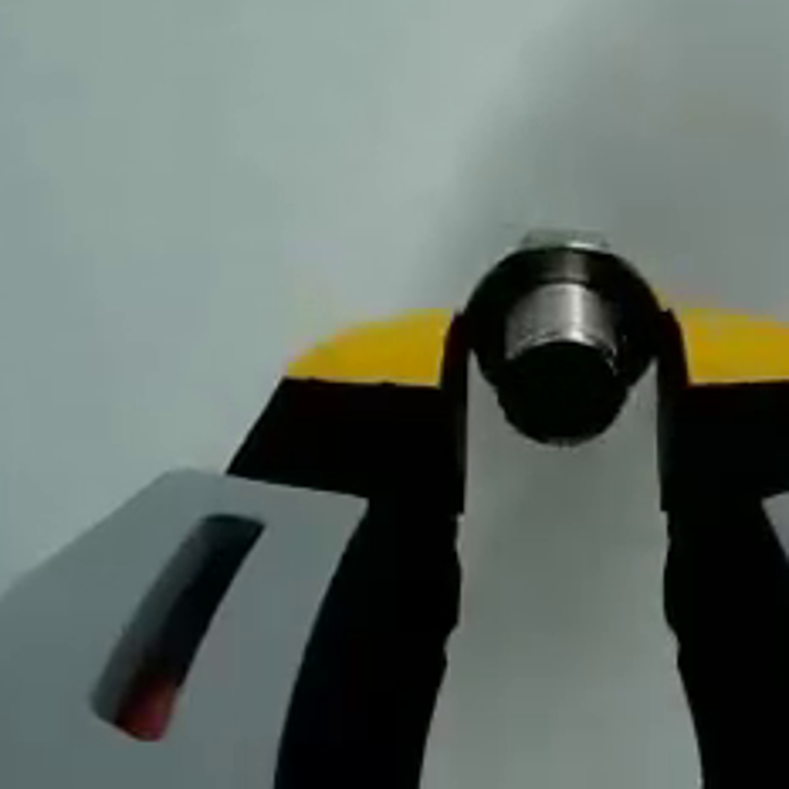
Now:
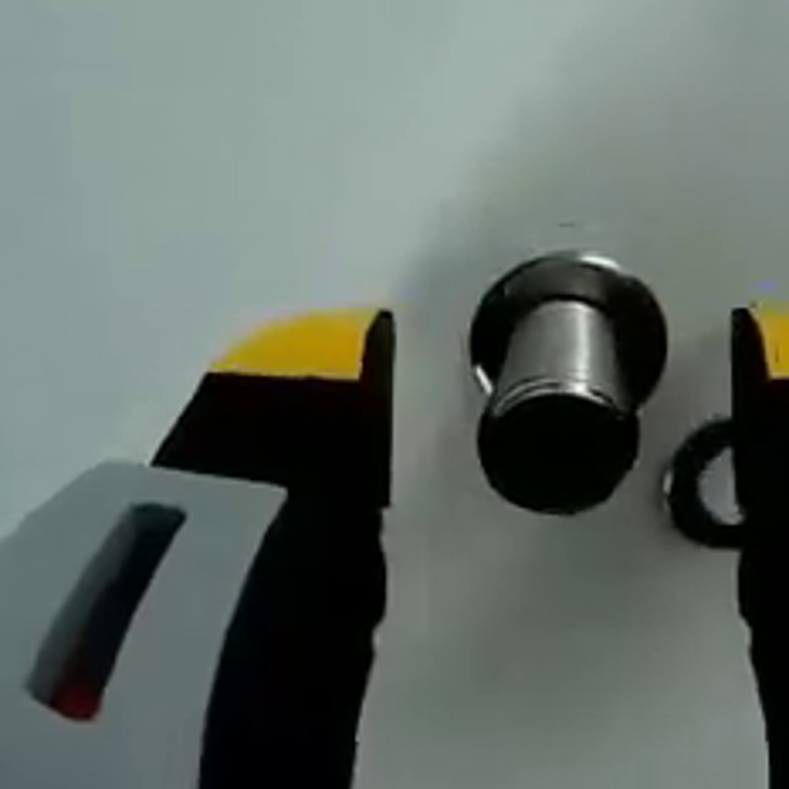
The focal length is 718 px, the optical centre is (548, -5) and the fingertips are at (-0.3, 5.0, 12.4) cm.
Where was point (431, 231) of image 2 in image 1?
[422, 224]
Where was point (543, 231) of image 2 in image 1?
[526, 217]
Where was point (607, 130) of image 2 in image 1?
[575, 114]
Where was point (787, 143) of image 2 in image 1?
[740, 112]
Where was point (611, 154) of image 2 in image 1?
[580, 136]
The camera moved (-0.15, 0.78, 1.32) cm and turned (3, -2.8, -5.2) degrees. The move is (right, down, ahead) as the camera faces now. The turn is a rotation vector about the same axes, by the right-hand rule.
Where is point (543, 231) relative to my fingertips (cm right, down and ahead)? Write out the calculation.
Same point in image 1: (526, 217)
Lens distortion: too large to triangulate
Depth ≈ 14.3 cm
Right of the camera ≈ -0.1 cm
Down from the camera ≈ 4.9 cm
From the fingertips = (right, down, depth) - fingertips = (-0.1, 4.9, 14.3) - (-0.3, 5.0, 12.4) = (0.2, -0.1, 1.9) cm
If I closed now, would that point be between the fingertips? no
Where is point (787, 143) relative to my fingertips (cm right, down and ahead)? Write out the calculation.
Same point in image 1: (740, 112)
Lens distortion: too large to triangulate
Depth ≈ 14.5 cm
Right of the camera ≈ 5.1 cm
Down from the camera ≈ 3.2 cm
From the fingertips = (right, down, depth) - fingertips = (5.1, 3.2, 14.5) - (-0.3, 5.0, 12.4) = (5.4, -1.8, 2.1) cm
If I closed now, would that point be between the fingertips? no
